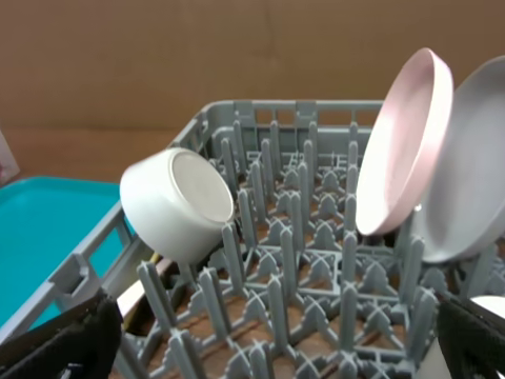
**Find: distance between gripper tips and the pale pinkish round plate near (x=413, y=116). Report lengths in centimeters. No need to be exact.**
around 33 cm

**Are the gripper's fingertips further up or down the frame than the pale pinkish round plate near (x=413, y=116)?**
down

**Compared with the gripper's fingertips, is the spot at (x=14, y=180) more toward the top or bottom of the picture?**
top

